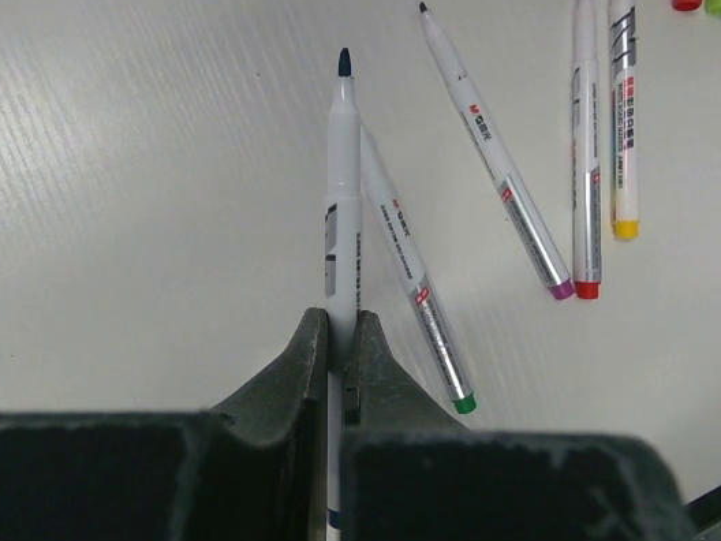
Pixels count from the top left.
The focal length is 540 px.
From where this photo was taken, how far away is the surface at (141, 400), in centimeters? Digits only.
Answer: 19.7
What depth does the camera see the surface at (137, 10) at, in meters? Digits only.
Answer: 0.185
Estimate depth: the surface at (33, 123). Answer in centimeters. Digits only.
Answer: 18.2
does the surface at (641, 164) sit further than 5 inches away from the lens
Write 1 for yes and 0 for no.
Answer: 1
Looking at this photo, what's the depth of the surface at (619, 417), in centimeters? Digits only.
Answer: 24.1
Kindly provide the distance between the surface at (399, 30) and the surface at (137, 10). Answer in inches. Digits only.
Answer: 3.8
